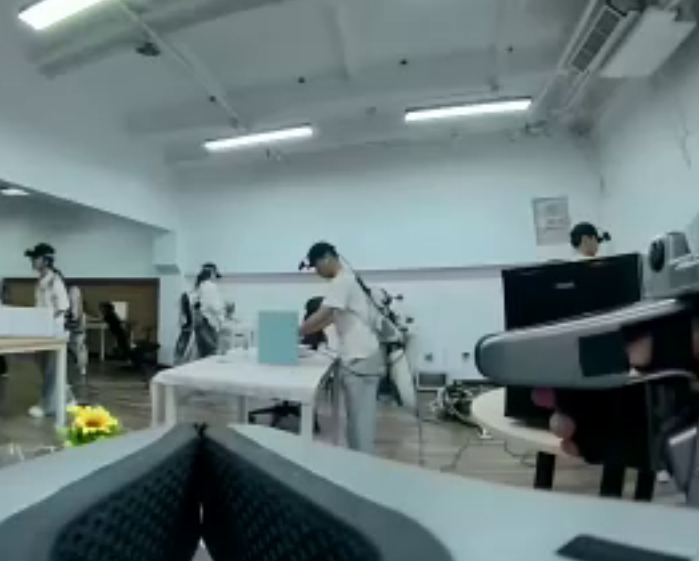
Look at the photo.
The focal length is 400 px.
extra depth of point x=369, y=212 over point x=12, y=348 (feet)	10.6
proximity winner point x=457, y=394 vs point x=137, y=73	point x=137, y=73
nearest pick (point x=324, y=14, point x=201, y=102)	point x=324, y=14
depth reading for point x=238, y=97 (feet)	14.6
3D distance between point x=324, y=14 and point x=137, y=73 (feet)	7.0
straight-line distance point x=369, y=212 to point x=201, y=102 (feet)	8.6
